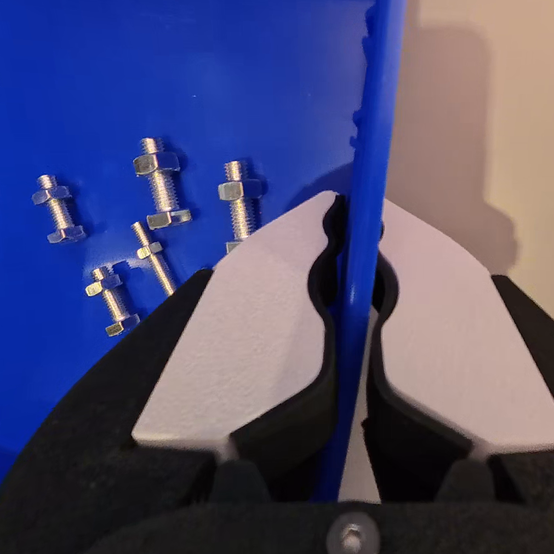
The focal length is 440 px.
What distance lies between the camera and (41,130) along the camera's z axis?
8.51 inches

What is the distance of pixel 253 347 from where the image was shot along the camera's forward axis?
80mm

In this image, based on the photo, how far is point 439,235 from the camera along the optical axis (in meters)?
0.10

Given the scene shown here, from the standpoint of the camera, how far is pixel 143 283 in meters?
0.22

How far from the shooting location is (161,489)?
2.50 inches

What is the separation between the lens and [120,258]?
8.65 inches

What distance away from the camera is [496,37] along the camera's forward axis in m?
0.15

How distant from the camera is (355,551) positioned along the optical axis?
5.4cm

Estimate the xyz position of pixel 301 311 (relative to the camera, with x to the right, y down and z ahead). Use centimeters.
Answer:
(0.6, 0.6, 8.6)

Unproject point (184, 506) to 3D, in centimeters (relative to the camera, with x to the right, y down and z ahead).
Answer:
(-1.1, 2.8, 6.2)

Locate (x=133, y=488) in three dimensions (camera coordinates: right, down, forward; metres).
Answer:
(-0.017, 0.026, 0.064)

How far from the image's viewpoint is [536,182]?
16.0cm
